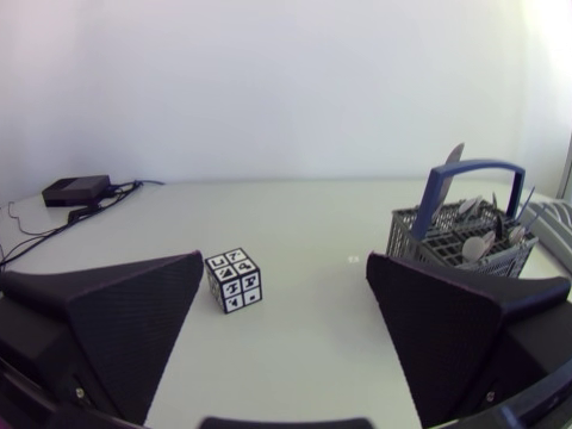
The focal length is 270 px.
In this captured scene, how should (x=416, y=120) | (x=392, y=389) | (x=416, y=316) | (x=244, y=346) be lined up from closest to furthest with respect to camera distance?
(x=416, y=316) → (x=392, y=389) → (x=244, y=346) → (x=416, y=120)

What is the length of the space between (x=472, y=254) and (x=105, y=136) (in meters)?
0.966

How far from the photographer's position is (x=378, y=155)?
787 millimetres

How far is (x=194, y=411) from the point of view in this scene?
22.3 cm

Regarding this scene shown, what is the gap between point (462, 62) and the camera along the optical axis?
635 millimetres

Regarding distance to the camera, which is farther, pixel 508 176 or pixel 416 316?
pixel 508 176

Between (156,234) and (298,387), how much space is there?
43.0 cm

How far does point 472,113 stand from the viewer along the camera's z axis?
0.720 meters

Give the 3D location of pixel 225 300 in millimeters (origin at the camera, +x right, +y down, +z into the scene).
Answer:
(-81, 118, 347)

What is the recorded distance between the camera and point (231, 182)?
0.788 m

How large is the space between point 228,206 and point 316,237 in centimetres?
24.3

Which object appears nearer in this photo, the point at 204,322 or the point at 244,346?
the point at 244,346

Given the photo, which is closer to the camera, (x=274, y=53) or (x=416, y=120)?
(x=274, y=53)

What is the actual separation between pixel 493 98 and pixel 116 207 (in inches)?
50.32

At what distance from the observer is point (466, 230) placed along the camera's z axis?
0.315 metres

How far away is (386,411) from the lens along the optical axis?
22.1 centimetres

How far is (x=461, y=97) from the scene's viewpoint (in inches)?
27.28

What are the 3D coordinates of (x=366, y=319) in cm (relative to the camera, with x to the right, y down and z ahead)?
(11.2, 14.9, 34.7)

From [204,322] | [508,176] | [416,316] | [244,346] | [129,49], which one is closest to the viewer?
[416,316]

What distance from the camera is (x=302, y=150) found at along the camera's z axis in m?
0.771

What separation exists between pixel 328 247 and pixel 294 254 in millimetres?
67

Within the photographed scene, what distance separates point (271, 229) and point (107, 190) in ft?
1.786

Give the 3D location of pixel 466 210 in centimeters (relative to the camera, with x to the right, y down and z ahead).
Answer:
(26.5, -0.1, 33.4)
